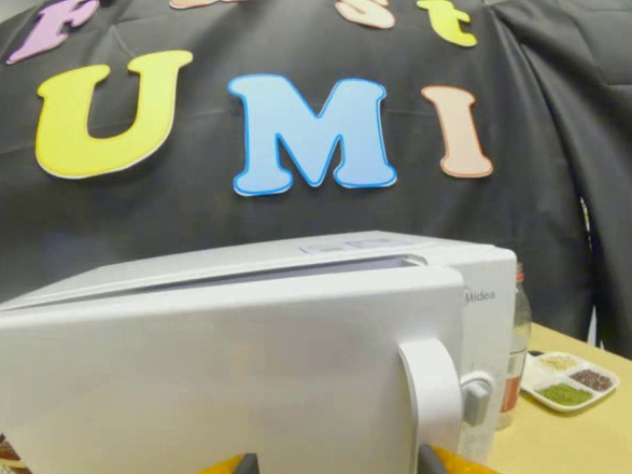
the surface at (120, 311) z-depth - 14 centimetres
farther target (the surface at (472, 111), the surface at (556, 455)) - The surface at (472, 111)
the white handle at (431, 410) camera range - 12 centimetres
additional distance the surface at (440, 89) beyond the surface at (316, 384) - 68 centimetres
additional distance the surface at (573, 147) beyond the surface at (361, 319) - 69 centimetres
